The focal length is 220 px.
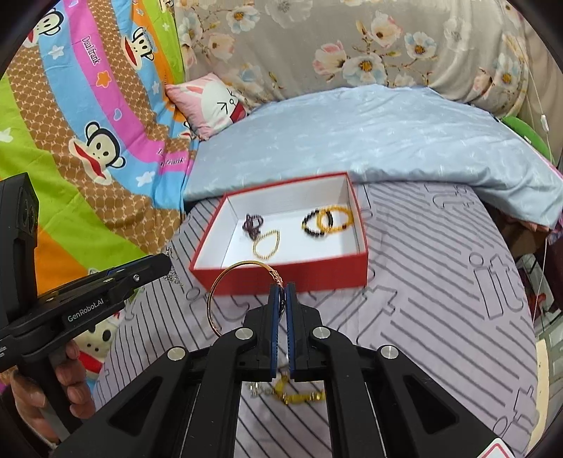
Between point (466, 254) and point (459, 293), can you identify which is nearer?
point (459, 293)

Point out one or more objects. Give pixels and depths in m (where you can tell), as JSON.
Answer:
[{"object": "grey striped mat", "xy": [440, 299], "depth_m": 0.210}, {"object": "yellow bead bracelet", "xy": [299, 396]}, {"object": "red box", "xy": [285, 275]}, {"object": "thin gold bangle", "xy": [225, 287]}]

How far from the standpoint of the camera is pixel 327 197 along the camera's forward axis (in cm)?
38.4

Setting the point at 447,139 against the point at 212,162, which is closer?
the point at 447,139

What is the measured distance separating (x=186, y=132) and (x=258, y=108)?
0.460 m

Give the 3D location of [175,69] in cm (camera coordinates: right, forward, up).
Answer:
(-52.2, 73.0, 81.8)

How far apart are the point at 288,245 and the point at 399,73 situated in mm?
1086

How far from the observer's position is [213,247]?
34.4cm

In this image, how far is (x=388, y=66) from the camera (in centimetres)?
73.5

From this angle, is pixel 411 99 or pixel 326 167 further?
pixel 411 99

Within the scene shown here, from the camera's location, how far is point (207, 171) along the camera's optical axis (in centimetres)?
58.9

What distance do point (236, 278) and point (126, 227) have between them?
0.389 meters

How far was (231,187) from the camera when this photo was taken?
1.609 feet

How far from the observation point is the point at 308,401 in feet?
0.598

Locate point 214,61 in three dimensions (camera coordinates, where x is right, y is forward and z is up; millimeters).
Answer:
(-368, 849, 946)

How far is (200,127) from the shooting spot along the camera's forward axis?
2.807 feet

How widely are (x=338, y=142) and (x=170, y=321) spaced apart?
21.25 inches

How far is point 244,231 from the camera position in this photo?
1.341 feet
